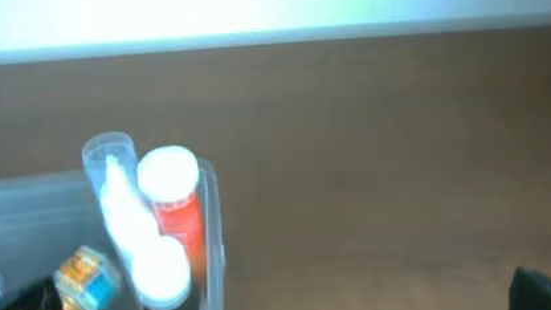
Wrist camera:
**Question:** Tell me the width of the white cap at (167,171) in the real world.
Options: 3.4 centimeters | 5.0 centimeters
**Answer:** 3.4 centimeters

